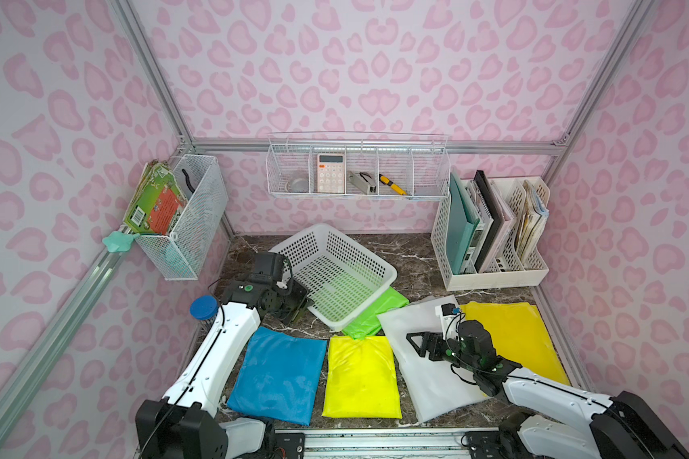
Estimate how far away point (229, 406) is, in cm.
79.9
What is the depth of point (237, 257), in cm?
116.5
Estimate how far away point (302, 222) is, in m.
1.24
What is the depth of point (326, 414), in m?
0.78
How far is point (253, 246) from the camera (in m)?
1.20
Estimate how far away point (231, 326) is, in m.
0.50
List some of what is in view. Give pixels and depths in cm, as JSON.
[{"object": "green red booklet", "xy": [159, 198], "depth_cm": 74.4}, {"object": "white pink calculator", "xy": [331, 170], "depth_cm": 96.6}, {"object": "yellow utility knife", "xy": [382, 178], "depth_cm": 100.6}, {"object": "teal folder", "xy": [462, 223], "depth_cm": 83.4}, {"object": "round metal tin", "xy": [294, 184], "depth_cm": 95.4}]
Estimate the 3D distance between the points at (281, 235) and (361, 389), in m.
0.69
